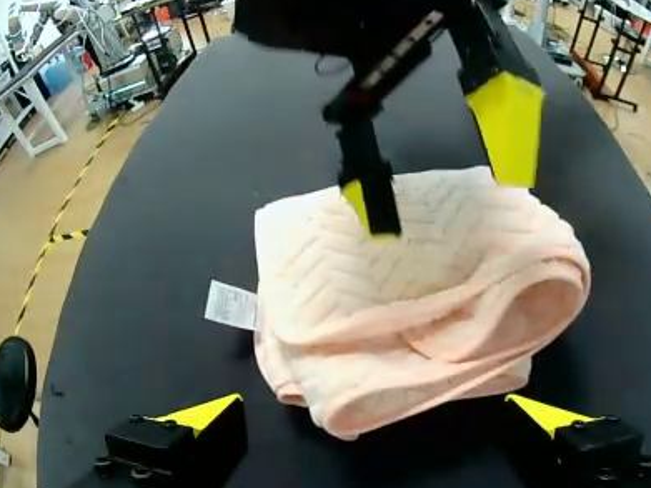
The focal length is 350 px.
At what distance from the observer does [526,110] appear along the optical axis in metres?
0.10

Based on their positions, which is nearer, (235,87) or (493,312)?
(493,312)

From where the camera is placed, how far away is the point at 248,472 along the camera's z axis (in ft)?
0.65

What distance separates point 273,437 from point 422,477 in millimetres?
102

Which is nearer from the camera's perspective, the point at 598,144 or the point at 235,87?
the point at 598,144

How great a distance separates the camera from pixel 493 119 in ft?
0.35

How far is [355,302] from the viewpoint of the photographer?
193mm

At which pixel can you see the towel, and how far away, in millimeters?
(405, 298), 188 millimeters

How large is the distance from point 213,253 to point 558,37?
3.01 metres

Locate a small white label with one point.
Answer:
(228, 305)

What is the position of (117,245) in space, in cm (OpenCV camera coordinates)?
(-22.5, -0.2, 33.4)

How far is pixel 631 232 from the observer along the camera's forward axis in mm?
260

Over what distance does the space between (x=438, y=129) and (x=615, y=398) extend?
32.0cm

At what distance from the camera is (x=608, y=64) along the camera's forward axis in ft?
4.61

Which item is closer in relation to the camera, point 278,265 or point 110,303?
point 278,265

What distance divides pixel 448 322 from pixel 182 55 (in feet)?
8.50

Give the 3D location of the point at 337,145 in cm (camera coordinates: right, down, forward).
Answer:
(1.1, -10.4, 36.3)

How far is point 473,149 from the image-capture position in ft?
1.12

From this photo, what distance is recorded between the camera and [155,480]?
0.06m
